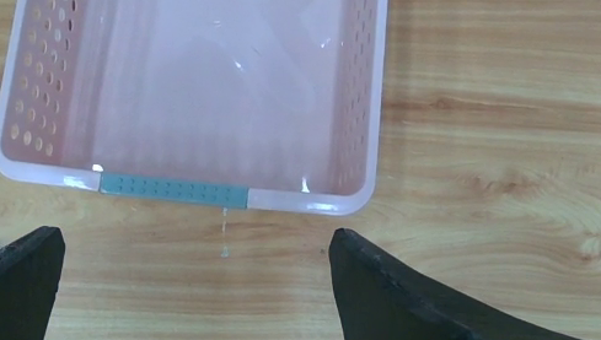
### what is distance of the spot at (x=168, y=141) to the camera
It's 35.8 centimeters away.

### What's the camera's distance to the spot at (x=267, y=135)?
Roughly 36.5 centimeters from the viewpoint.

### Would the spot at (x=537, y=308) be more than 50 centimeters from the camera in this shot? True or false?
false

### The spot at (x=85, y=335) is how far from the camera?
Close to 33.3 centimeters.

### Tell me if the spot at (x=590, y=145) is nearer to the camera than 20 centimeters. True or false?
false

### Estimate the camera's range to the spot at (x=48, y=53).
It's about 31.6 centimeters away.

